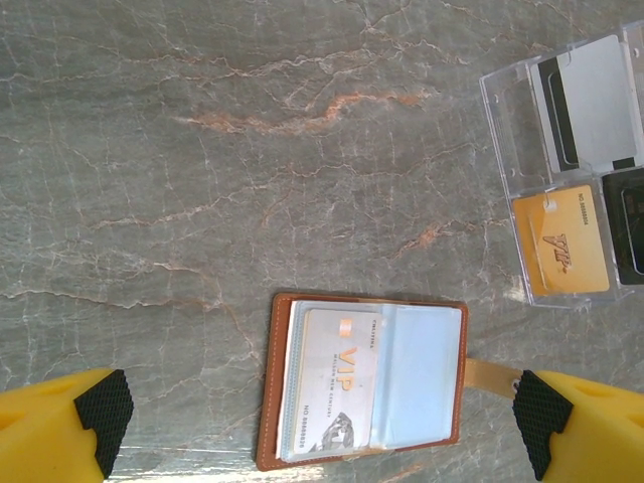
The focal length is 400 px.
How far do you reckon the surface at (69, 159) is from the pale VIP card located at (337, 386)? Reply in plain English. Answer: The surface at (69, 159) and the pale VIP card located at (337, 386) are 0.194 metres apart.
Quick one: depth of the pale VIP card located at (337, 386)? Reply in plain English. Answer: Relative to the camera, the pale VIP card located at (337, 386) sits at a depth of 0.245 metres.
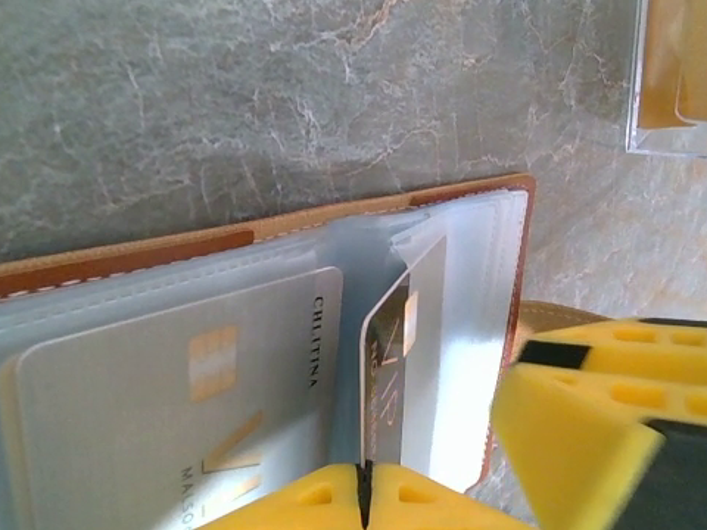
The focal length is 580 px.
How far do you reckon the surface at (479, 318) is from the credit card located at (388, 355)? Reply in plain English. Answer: The surface at (479, 318) and the credit card located at (388, 355) are 0.045 metres apart.
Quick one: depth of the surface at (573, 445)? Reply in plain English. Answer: Relative to the camera, the surface at (573, 445) sits at a depth of 0.109 metres.
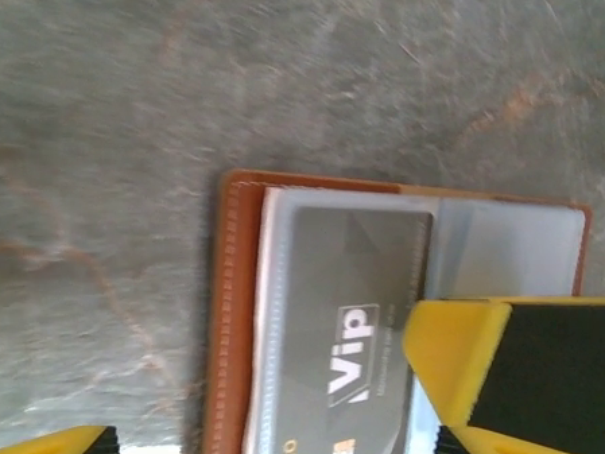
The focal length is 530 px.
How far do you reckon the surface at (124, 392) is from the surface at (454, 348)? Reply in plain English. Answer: The surface at (124, 392) and the surface at (454, 348) are 0.086 metres apart.
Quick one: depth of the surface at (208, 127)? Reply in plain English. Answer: Relative to the camera, the surface at (208, 127) sits at a depth of 0.134 metres.
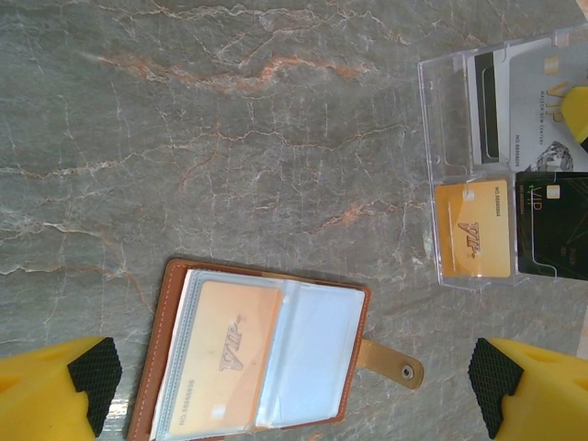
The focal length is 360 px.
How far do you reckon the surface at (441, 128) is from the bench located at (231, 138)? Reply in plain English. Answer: The surface at (441, 128) and the bench located at (231, 138) are 0.197 metres apart.
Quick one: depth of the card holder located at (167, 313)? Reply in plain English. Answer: Relative to the camera, the card holder located at (167, 313) sits at a depth of 0.193 metres.
